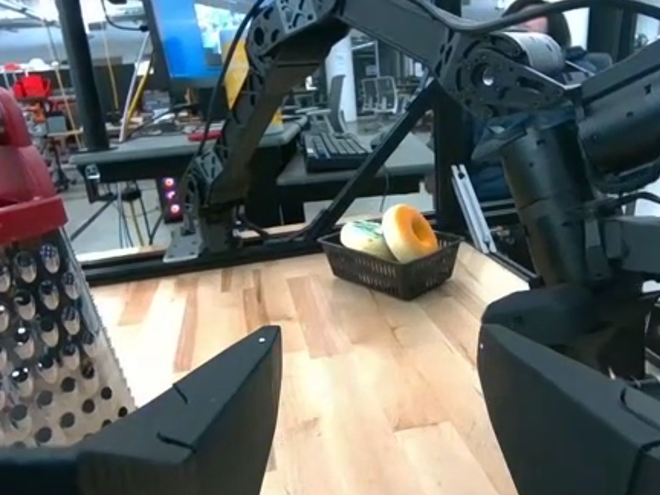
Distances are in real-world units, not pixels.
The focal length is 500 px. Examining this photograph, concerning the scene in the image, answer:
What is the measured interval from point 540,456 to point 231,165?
601 millimetres

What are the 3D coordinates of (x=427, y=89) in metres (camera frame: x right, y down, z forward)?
(0.140, -0.227, 0.712)

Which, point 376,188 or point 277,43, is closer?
point 277,43

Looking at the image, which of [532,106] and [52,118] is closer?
[532,106]

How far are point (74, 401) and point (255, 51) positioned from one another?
377 millimetres

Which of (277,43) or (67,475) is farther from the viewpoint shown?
(277,43)

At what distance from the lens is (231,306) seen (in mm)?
599

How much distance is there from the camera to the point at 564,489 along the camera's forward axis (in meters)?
0.073

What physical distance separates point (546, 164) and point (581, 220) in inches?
1.77

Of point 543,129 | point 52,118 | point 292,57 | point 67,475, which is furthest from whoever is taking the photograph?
point 52,118

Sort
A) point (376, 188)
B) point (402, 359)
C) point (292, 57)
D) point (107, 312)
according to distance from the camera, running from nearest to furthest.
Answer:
point (402, 359), point (292, 57), point (107, 312), point (376, 188)

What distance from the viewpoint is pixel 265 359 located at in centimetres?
8.7

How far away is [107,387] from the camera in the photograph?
273 mm

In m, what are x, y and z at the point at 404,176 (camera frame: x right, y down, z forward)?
(0.153, -0.145, 1.017)

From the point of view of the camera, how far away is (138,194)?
116.8 cm

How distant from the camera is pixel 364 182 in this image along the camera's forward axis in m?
0.750

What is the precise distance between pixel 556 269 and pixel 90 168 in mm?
994

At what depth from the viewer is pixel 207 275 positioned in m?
0.705

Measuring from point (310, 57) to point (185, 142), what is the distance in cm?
63.0

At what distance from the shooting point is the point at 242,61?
0.541 m

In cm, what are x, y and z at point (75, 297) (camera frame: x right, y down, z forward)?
(-13.1, 2.6, 25.6)

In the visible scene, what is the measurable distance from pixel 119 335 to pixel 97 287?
183mm

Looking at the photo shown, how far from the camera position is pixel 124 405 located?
0.285m
